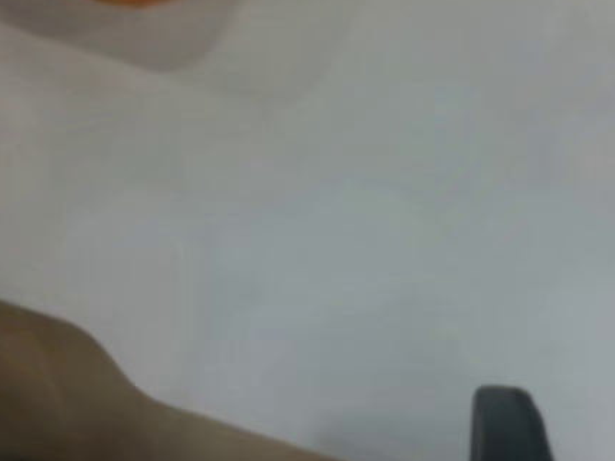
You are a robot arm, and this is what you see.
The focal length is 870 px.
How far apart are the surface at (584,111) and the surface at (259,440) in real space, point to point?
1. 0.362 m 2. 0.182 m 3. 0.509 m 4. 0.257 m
4.

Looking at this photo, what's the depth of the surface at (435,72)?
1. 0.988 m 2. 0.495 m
2.

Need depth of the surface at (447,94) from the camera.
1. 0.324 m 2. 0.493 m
2.

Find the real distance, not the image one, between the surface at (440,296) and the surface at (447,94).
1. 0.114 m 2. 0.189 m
1.

